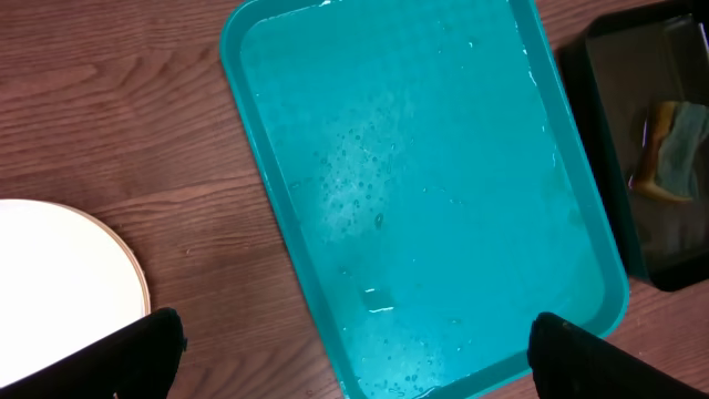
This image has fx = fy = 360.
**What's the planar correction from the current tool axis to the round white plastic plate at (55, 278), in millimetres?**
Left 248 mm, down 116 mm.

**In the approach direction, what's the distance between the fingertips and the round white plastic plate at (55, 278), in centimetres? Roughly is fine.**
About 16 cm.

